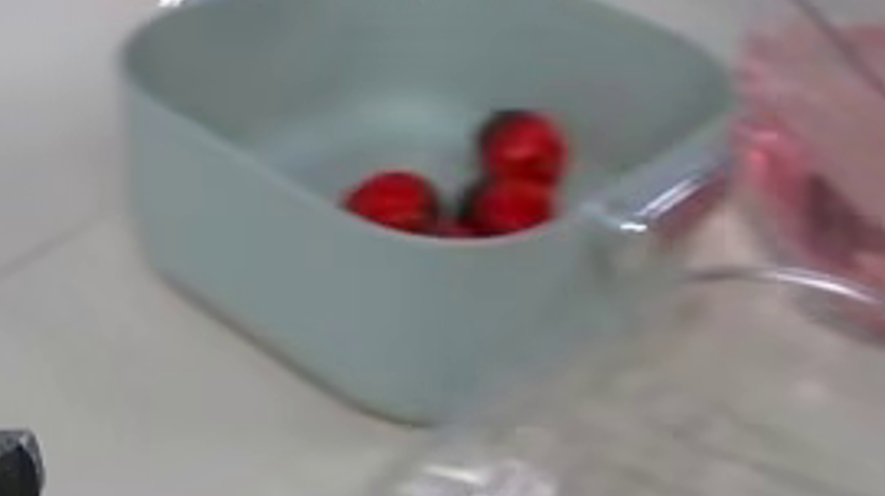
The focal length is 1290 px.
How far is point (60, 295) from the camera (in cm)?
36.6
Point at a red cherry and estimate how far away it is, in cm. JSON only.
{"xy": [524, 145], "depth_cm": 40.2}
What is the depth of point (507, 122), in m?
0.41
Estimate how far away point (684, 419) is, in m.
0.34
